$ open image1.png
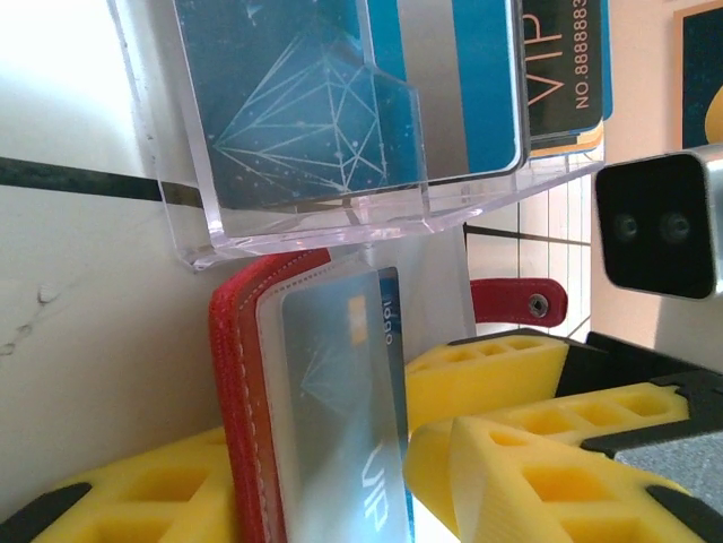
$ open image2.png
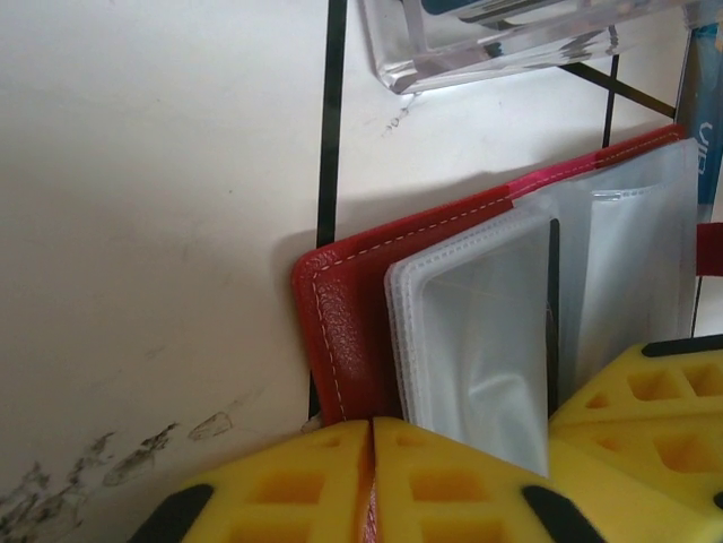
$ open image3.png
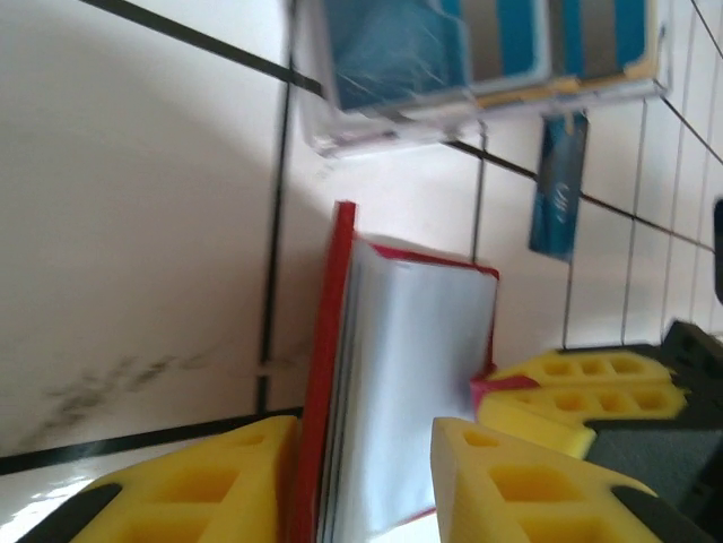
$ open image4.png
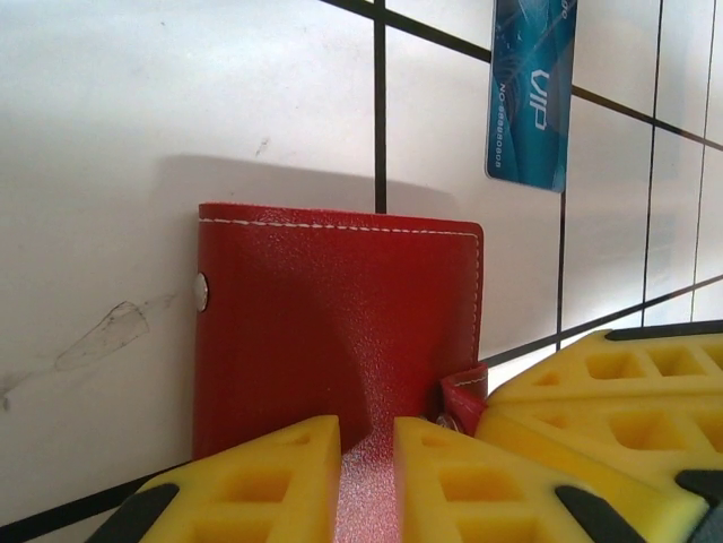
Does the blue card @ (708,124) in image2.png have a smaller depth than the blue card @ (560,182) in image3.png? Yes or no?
Yes.

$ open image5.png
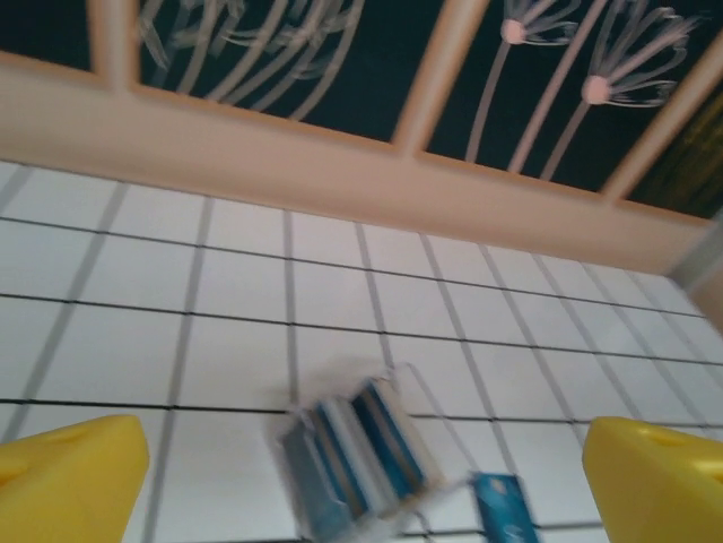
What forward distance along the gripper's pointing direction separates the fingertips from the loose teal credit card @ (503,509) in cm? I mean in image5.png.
About 17.9 cm.

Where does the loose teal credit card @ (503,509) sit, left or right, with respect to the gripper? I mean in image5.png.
Right.

